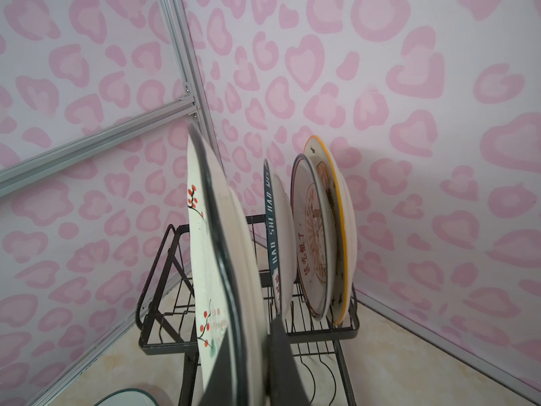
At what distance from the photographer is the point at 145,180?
21.44 inches

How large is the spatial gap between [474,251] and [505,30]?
0.27 m

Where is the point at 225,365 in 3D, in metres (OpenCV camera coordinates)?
(-0.014, 0.046, 0.068)

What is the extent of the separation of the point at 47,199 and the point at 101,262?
18.2cm

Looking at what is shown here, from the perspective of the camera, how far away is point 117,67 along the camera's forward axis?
0.43 m

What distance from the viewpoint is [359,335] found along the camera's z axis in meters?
0.49

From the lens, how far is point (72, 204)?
0.44 meters

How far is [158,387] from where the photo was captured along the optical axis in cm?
43.8

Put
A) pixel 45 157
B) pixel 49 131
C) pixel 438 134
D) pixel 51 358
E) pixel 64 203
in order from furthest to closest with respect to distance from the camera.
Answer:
pixel 51 358
pixel 64 203
pixel 49 131
pixel 45 157
pixel 438 134

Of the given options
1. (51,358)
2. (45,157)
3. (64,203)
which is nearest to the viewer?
(45,157)

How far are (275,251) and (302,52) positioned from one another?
0.32 m

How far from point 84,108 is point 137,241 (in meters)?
0.31

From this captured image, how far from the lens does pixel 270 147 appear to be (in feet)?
1.73

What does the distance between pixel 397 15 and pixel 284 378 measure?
38.0 centimetres

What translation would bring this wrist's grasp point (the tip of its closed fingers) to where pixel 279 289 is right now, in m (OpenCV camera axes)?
(0.016, 0.028, 0.129)

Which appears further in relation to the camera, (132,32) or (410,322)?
(410,322)

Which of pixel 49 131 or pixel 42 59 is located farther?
pixel 49 131

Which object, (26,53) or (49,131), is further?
(49,131)

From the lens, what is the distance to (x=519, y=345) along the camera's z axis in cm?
40.2

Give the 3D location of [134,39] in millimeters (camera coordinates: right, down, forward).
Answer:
(-277, -311, 442)

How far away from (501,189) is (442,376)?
323mm

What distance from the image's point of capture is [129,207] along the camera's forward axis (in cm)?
53.2

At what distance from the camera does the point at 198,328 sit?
128mm

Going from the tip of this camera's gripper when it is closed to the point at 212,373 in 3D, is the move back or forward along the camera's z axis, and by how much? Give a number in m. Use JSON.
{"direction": "back", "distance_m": 0.029}

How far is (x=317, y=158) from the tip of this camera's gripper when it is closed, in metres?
0.20

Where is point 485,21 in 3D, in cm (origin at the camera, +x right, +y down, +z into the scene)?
(22.3, -17.8, 25.9)

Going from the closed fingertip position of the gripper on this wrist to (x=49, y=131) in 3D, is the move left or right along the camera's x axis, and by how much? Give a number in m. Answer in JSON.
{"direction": "left", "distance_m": 0.392}
